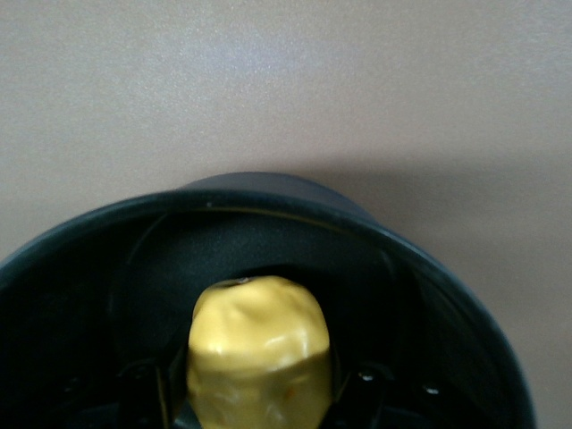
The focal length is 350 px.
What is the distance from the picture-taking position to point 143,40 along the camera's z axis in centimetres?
15.0

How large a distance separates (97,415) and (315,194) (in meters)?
0.096

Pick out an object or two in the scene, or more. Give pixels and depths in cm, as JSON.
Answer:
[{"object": "potato", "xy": [260, 349], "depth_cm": 12.0}]

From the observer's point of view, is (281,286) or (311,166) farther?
(311,166)

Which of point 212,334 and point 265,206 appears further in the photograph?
point 212,334

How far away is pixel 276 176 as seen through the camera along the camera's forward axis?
0.145 metres

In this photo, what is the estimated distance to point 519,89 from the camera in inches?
5.97

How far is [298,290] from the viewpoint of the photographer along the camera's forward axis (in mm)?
135

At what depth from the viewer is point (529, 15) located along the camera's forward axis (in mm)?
145

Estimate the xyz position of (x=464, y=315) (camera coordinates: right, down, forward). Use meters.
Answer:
(0.046, 0.026, 0.091)

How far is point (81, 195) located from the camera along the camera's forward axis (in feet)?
0.543

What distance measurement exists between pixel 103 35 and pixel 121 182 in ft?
0.212

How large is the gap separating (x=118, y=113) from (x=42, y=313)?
0.294 ft

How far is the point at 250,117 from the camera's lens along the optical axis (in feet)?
0.513

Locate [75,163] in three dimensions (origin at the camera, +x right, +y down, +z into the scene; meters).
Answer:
(-0.101, -0.025, 0.162)

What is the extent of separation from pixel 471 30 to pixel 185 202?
0.474 feet

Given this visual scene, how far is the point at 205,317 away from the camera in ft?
0.416

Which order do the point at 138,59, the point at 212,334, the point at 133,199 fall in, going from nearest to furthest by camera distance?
the point at 133,199, the point at 212,334, the point at 138,59
